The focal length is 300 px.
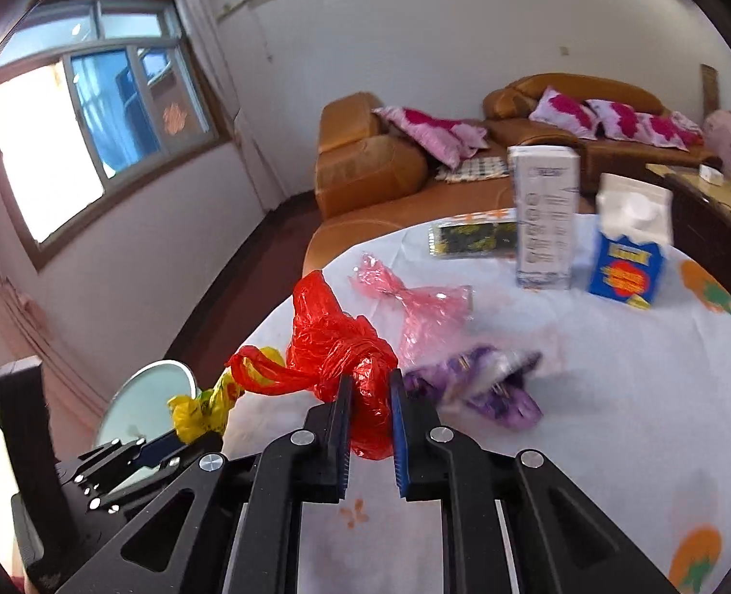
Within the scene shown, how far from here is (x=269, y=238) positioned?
2329mm

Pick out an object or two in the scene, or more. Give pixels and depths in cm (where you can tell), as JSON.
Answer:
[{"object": "crinkled pink bag", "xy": [413, 303], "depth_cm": 23.7}, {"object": "purple wrapper", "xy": [485, 385], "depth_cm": 16.2}, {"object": "knotted red bag", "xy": [339, 348], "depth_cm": 12.8}, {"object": "dark flat packet", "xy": [471, 237], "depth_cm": 31.3}, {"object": "shorter blue carton", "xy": [628, 259]}, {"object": "window", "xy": [100, 134]}]

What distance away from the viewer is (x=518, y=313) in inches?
9.35

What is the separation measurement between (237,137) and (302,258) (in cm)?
123.2

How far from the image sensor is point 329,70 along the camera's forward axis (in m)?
1.909

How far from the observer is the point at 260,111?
2.102 meters

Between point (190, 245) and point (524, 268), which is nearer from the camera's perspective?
point (524, 268)

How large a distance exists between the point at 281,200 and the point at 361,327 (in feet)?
8.553

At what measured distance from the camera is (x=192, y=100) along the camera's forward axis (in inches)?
64.72

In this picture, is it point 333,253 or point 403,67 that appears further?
point 403,67

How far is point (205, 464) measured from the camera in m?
0.062

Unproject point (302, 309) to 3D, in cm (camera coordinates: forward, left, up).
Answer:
(14.8, 3.1, -0.6)

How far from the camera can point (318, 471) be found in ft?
0.220

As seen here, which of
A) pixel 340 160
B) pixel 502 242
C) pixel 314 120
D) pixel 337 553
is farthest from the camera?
pixel 314 120

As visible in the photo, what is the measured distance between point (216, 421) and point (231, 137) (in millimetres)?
2475

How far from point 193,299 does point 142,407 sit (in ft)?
4.459

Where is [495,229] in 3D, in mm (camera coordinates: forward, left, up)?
(307, -146, 77)

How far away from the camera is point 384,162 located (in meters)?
1.071
